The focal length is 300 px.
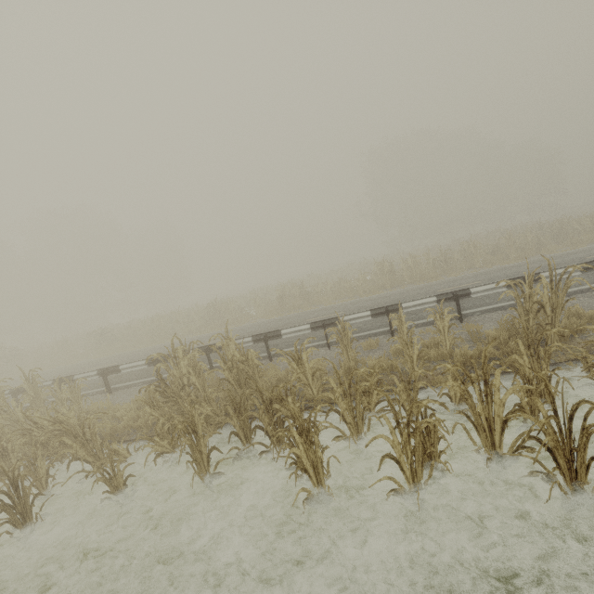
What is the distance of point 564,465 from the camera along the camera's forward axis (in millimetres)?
3277

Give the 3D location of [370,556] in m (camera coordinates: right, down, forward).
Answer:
(0.91, 3.21, 3.67)

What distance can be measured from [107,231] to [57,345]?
1097 inches

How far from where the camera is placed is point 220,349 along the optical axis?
1026 centimetres

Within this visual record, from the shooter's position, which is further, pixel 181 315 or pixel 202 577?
pixel 181 315

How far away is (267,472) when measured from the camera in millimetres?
5664

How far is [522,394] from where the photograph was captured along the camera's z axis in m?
4.54

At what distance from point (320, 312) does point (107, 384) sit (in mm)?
9412

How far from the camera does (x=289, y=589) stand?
11.6ft

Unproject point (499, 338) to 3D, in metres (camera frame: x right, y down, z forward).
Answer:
(4.52, 0.92, 6.61)

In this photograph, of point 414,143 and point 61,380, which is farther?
point 414,143

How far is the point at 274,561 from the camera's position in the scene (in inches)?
154

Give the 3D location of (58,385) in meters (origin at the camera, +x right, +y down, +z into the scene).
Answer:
(-7.16, 2.66, 8.90)

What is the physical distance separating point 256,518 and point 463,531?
294 centimetres

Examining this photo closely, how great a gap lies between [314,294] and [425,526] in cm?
1766

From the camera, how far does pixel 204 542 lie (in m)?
4.47

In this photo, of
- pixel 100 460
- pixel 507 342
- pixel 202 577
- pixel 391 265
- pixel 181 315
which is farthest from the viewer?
pixel 181 315

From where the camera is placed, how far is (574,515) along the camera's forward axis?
3.36 m

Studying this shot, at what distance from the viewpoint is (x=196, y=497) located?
548 centimetres

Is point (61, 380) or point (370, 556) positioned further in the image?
point (61, 380)

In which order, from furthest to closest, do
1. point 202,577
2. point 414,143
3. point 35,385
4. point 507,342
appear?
point 414,143, point 35,385, point 507,342, point 202,577
